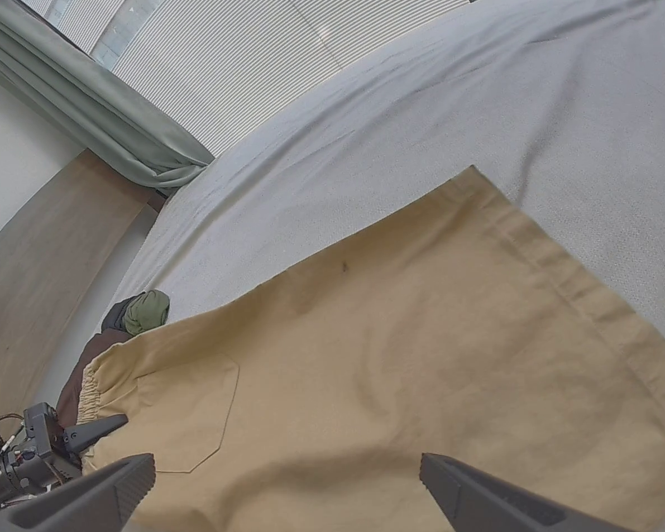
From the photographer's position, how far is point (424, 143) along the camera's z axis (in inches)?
13.25

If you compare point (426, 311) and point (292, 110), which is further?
point (292, 110)

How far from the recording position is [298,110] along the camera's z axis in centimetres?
86.2

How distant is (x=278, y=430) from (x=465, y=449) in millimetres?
115

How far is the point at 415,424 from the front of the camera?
0.460 ft

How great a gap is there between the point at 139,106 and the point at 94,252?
25.27 inches

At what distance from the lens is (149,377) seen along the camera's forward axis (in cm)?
25.8

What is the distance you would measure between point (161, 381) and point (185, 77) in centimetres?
128.6

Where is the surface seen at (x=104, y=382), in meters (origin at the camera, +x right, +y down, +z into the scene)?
(-0.264, 0.129, 0.254)

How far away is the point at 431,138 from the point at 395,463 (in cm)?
33.7

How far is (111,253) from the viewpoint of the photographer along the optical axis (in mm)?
1006

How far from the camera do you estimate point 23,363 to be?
0.528 m

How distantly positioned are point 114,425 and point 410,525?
0.291m

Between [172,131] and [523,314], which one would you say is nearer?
[523,314]

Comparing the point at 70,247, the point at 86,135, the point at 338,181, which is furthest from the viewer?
the point at 86,135

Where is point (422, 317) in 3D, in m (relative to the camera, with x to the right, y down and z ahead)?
(0.060, 0.033, 0.189)

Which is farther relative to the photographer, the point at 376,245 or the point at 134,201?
the point at 134,201

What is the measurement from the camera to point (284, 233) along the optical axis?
15.17 inches

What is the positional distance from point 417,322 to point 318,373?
7.5 centimetres

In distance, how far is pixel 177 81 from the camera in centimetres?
103.8

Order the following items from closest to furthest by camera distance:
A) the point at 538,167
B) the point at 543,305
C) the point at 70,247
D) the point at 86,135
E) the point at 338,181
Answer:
the point at 543,305, the point at 538,167, the point at 338,181, the point at 70,247, the point at 86,135

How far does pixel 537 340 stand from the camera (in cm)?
14.6

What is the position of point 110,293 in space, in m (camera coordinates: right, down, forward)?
(-0.876, 0.083, 0.945)
